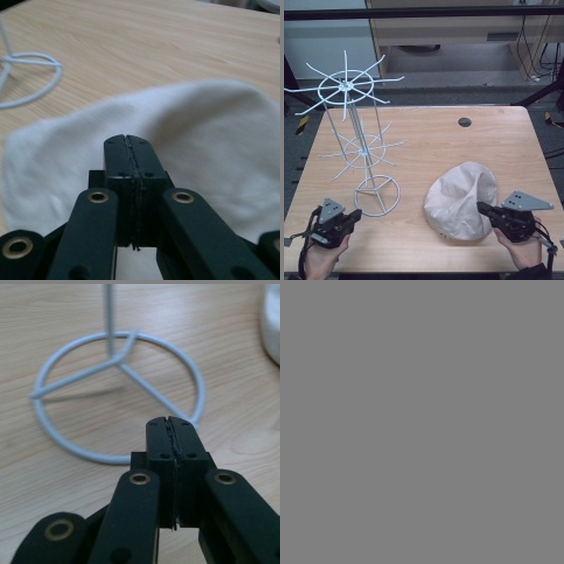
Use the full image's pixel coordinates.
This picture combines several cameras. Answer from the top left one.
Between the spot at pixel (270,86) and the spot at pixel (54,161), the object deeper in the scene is the spot at pixel (270,86).
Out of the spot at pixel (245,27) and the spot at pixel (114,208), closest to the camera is the spot at pixel (114,208).
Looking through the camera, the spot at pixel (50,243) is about 5.8 cm away.
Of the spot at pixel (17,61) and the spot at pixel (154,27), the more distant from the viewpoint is the spot at pixel (154,27).
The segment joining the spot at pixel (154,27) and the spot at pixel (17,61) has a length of 24.4 cm.
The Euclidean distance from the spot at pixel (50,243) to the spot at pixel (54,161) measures 12.1 cm.
